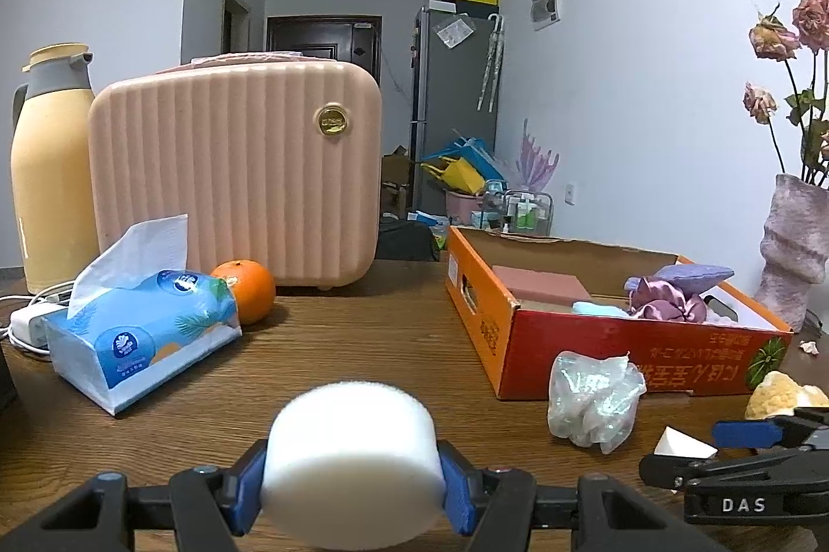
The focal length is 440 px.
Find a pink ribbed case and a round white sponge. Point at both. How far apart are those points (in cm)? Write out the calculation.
Pink ribbed case: at (227, 146), depth ≈ 37.6 cm
Round white sponge: at (351, 476), depth ≈ 11.8 cm
Offset across the image ≈ 25.2 cm
Depth offset = 37.6 - 11.8 = 25.8 cm
Total distance = √(offset across the image² + depth offset²) = √(25.2² + 25.8²) = 36.1 cm
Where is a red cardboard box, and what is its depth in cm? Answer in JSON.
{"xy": [519, 338], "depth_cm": 27.3}
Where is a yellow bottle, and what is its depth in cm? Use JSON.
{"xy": [50, 167], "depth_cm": 38.2}
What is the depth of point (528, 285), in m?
0.419
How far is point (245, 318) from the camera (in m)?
0.378
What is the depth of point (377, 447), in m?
0.117
